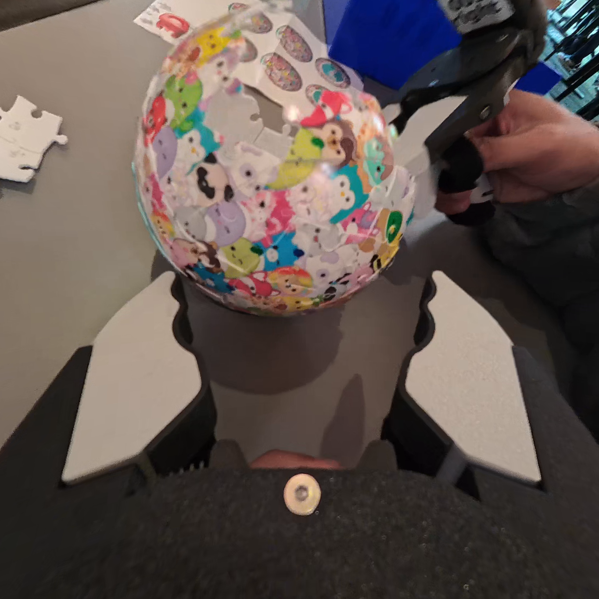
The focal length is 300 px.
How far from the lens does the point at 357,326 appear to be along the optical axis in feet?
0.729

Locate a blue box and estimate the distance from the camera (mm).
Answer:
(381, 12), 287 mm

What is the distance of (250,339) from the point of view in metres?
0.187

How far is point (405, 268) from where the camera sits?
264 mm

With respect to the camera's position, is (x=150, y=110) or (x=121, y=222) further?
(x=121, y=222)

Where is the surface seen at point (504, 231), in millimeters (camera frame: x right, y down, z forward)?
(207, -71, 291)

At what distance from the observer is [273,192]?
0.087 m

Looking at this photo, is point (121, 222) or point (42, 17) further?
point (42, 17)

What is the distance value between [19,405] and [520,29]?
339 mm

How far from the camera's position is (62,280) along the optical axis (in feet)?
0.517

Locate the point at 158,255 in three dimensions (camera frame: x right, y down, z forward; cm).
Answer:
(-8.6, -2.8, 18.1)

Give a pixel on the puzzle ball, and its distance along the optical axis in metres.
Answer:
[271,180], 0.086 metres

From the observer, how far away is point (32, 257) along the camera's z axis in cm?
15.6

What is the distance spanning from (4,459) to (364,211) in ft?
0.346

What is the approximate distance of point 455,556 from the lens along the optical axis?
1.72 inches

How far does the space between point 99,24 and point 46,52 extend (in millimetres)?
53

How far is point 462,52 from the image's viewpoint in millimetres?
192

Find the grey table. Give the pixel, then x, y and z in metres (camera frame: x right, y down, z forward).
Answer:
[49,260], at (-0.131, -0.022, 0.158)

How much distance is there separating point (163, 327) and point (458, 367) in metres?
0.084

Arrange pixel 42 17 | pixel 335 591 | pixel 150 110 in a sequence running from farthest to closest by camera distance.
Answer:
1. pixel 42 17
2. pixel 150 110
3. pixel 335 591

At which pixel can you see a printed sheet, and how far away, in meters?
(198, 0), 0.276 meters
